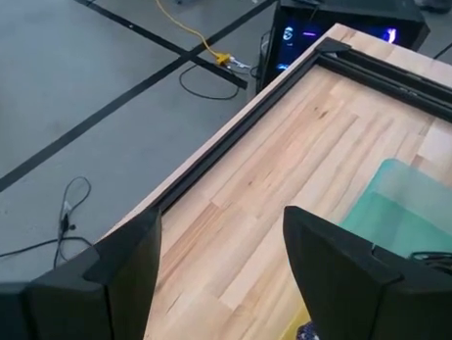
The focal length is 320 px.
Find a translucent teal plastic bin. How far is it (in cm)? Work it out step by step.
Pixel: (414, 217)
Opposite edges: (419, 250), (449, 189)
Apparent span = √((449 - 419)² + (250 - 189)²) = 68 px
Actual span ≈ 9.2 cm
Distance from the camera = focal length · actual span / apparent span = 320 · 9.2 / 68 = 43.3 cm
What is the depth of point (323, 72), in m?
0.67
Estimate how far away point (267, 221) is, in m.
0.46
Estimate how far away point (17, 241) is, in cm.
132.3
